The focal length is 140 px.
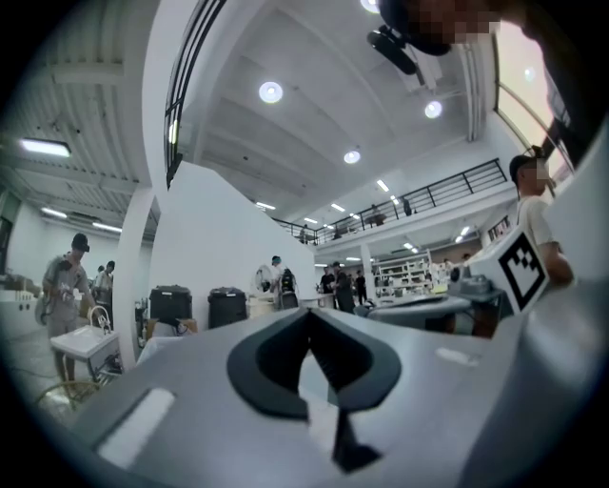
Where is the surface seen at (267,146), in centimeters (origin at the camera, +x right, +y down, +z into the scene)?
(-146.5, -368.8, 506.2)

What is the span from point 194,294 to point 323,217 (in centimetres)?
891.1

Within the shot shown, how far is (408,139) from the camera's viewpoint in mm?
4334

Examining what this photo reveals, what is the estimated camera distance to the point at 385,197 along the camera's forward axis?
25.965ft

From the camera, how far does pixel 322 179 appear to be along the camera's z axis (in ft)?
22.57

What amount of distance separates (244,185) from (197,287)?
242.16 inches

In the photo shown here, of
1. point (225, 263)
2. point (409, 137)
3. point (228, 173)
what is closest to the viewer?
point (225, 263)

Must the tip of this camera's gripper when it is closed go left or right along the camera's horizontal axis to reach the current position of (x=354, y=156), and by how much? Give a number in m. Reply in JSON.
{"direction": "right", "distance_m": 1.648}

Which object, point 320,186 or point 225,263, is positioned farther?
point 320,186

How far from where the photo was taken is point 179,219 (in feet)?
7.11

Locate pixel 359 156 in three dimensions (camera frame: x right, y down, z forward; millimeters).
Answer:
(1817, -2715, 4214)

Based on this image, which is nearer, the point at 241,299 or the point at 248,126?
the point at 241,299

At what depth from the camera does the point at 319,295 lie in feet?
12.35

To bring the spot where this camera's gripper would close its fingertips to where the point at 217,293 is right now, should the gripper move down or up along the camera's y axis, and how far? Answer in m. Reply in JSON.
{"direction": "down", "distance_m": 0.767}

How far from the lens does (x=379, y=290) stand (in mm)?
4878

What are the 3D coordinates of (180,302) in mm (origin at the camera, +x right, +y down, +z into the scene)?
(-1650, 854, 1452)

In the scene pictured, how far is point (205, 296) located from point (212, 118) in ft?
18.18

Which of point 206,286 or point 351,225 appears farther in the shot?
point 351,225

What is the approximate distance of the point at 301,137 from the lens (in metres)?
4.83

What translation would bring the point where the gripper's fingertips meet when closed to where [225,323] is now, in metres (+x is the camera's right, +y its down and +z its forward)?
(-1.158, 1.196, 1.652)

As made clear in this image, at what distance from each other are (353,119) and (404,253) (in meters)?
7.56

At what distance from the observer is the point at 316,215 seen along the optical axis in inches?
384.08

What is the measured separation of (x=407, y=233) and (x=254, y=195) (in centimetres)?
761.3

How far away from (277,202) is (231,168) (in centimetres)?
335.6

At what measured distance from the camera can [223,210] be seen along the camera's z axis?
284.9cm

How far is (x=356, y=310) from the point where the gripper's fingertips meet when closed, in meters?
1.75

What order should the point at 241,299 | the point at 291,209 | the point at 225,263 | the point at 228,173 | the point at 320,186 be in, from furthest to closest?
the point at 291,209, the point at 320,186, the point at 228,173, the point at 225,263, the point at 241,299
